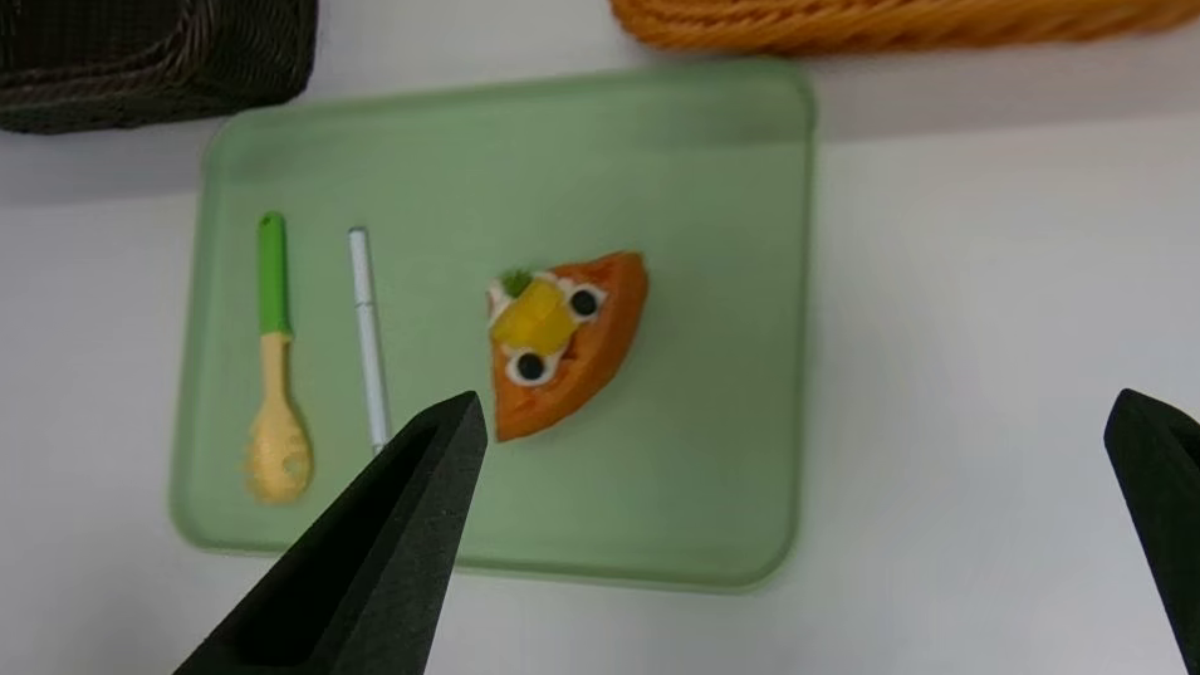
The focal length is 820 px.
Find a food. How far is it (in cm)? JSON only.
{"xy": [562, 311], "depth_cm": 37.8}
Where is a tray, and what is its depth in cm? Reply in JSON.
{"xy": [495, 179], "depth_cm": 45.5}
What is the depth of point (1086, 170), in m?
0.37
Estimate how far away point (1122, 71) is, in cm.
37.5
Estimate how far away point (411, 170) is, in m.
0.47
